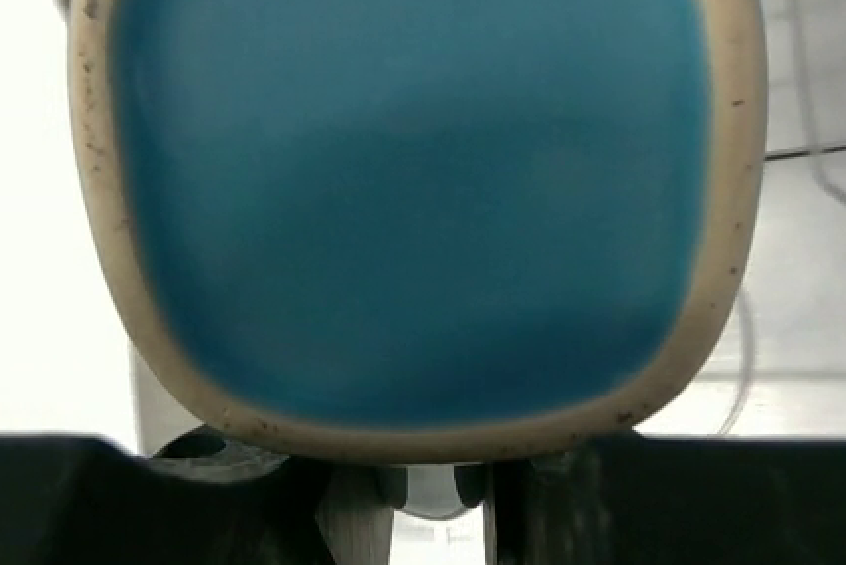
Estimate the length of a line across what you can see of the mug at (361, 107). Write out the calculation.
True size ≈ 5.7 cm
Edge pixels: (73, 120), (766, 90)
Size in pixels = √((766 - 73)² + (120 - 90)²) = 694 px
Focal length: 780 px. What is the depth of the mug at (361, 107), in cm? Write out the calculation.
Distance = focal length × true size / size in pixels = 780 × 5.7 / 694 = 6.4 cm
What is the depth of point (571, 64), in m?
0.062
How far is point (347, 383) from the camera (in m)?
0.070
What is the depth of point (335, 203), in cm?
6.6
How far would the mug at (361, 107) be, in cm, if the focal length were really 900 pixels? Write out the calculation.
Distance = focal length × true size / size in pixels = 900 × 5.7 / 694 = 7.4 cm
